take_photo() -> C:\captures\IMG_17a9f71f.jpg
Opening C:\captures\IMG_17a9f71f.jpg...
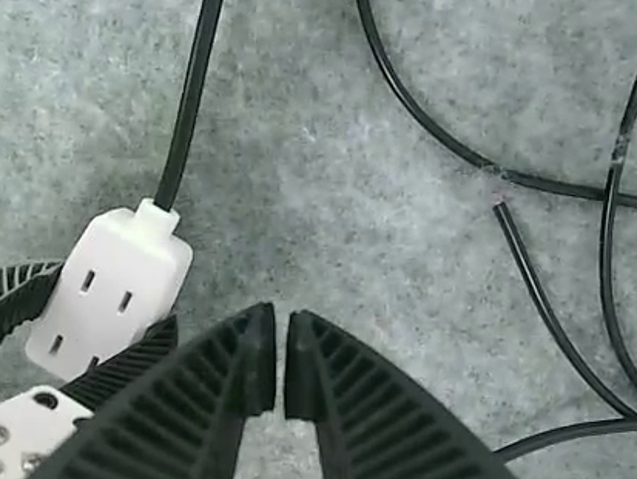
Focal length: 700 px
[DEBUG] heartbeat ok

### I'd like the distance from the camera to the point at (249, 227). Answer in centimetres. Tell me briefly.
Roughly 22.1 cm from the viewpoint.

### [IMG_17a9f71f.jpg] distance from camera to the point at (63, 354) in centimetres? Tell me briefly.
It's roughly 19.9 cm from the lens.

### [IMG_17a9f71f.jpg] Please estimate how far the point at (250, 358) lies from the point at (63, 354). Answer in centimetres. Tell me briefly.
Straight line: 10.1 cm.

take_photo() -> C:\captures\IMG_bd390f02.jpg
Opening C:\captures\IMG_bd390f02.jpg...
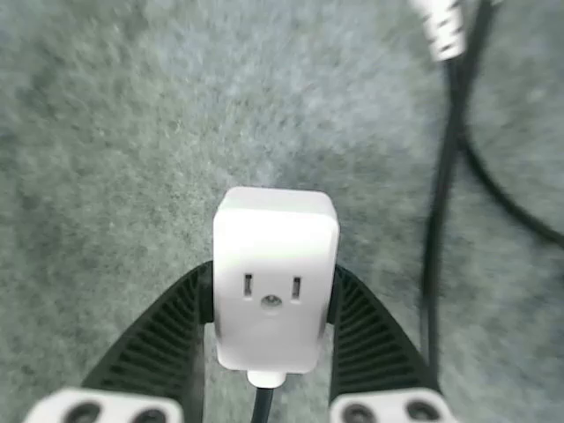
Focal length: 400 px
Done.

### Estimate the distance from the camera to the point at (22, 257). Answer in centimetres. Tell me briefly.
Approximately 16.2 cm.

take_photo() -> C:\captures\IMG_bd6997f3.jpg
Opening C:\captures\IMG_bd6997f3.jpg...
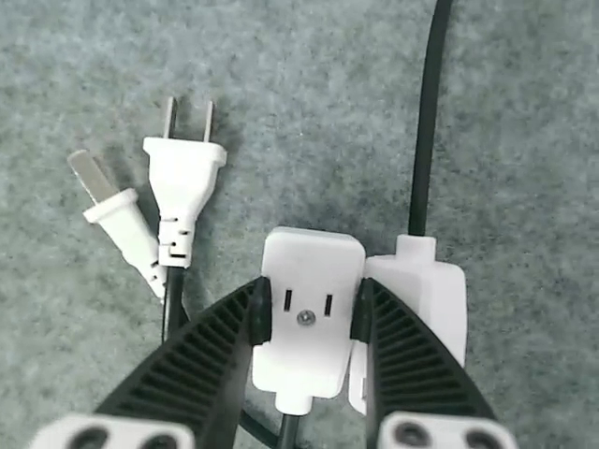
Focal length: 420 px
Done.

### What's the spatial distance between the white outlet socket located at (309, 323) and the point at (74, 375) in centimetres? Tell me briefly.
It's about 9.2 cm.

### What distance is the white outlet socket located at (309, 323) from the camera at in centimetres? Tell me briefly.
About 12.6 cm from the camera.

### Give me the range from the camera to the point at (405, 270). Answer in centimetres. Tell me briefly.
Around 13.5 cm.

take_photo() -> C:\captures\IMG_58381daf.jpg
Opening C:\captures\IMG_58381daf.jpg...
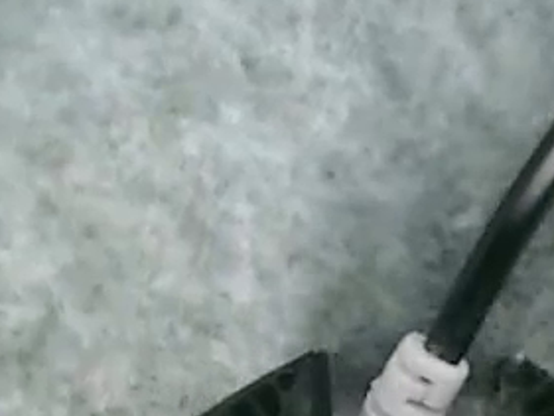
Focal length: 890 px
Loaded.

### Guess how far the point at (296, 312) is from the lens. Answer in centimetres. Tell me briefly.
About 12.4 cm.

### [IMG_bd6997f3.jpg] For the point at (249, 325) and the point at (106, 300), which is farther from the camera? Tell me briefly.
The point at (106, 300) is more distant.

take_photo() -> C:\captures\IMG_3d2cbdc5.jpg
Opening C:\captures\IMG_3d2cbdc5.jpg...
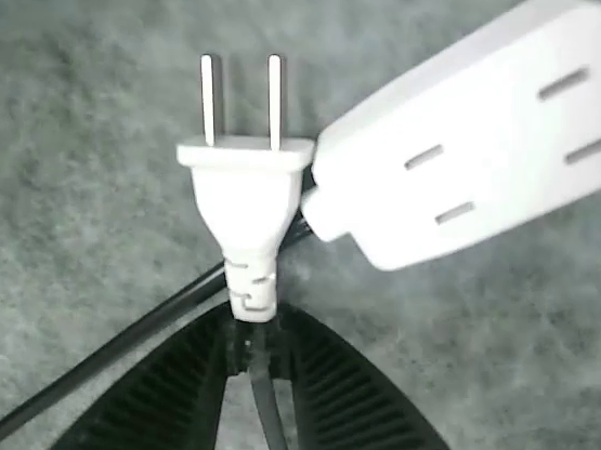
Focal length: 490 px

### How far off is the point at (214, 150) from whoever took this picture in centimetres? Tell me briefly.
8.9 cm from the camera.

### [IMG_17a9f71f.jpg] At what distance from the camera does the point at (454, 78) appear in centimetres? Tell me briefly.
21.0 cm or so.

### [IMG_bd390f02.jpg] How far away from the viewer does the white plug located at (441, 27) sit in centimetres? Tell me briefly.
The white plug located at (441, 27) sits about 13.7 cm away.

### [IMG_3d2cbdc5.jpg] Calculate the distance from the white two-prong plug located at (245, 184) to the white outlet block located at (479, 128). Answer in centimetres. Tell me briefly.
4.2 cm

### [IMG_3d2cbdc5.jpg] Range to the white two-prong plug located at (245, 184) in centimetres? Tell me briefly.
Somewhere near 9.2 cm.

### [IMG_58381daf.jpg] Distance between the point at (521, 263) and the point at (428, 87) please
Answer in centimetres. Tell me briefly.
It's about 2.8 cm.

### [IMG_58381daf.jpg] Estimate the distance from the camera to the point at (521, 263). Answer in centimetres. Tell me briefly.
It's about 11.7 cm away.

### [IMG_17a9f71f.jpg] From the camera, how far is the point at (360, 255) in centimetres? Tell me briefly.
About 22.2 cm from the camera.

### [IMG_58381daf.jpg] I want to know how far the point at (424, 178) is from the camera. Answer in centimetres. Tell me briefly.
It's roughly 11.3 cm from the lens.

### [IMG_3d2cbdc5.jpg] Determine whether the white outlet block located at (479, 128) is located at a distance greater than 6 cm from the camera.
Yes

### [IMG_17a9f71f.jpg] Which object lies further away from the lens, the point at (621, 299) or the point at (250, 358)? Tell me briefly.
That would be the point at (621, 299).

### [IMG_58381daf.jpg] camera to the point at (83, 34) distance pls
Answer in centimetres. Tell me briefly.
I'd estimate 11.2 cm.

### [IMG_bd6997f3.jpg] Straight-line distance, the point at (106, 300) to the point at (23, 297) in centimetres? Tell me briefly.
That's roughly 3.0 cm.

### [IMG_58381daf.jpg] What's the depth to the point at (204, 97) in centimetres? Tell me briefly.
Maybe 11.3 cm.

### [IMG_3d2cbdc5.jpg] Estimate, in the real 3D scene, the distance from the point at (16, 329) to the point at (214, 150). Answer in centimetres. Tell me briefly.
It comes to 8.5 cm.

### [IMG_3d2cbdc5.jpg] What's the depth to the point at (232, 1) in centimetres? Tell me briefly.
Depth: 9.4 cm.

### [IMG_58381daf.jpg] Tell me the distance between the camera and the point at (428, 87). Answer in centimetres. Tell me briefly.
About 10.8 cm from the camera.

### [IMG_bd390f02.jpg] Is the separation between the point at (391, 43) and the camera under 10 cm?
No

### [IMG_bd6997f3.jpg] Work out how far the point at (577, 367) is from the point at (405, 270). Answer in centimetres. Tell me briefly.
About 7.8 cm, straight-line.

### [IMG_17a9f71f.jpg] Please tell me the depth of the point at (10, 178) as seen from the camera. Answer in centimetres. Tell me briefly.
Approximately 22.0 cm.

